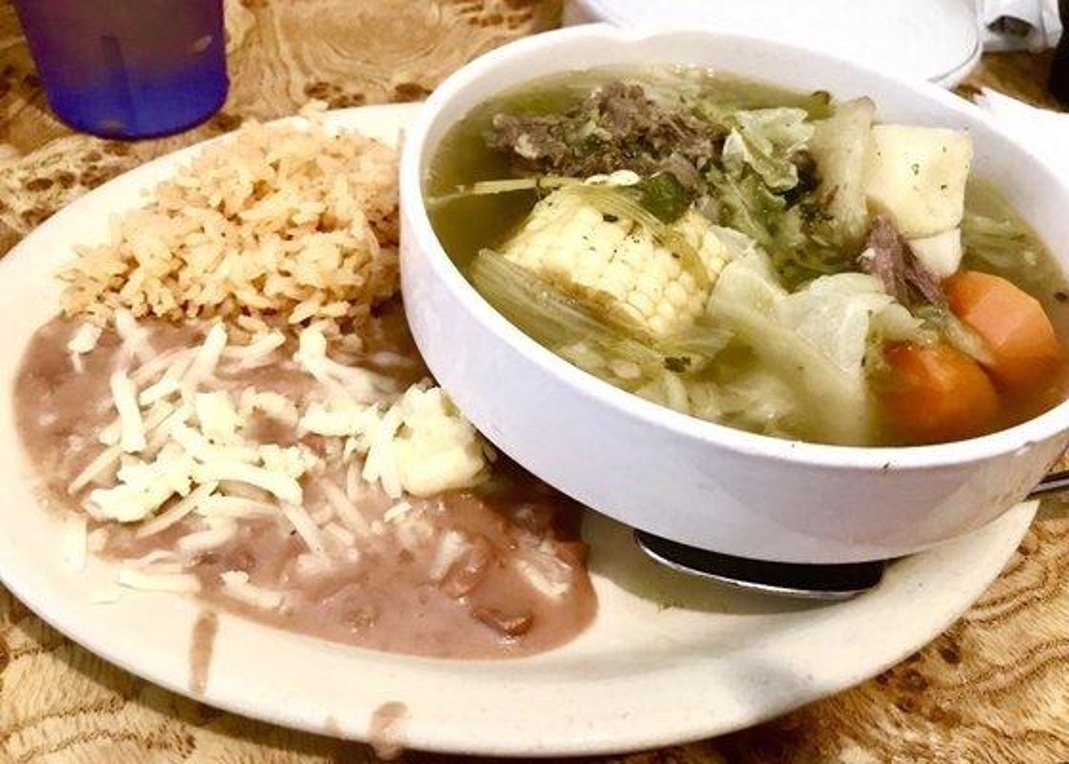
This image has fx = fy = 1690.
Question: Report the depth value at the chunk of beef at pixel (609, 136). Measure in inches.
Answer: about 19.3 inches

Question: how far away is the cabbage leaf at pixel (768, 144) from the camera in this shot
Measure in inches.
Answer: about 19.5 inches

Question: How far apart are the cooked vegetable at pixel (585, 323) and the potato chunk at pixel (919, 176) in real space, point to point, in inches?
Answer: about 4.3 inches

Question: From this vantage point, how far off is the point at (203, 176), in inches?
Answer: about 21.0 inches

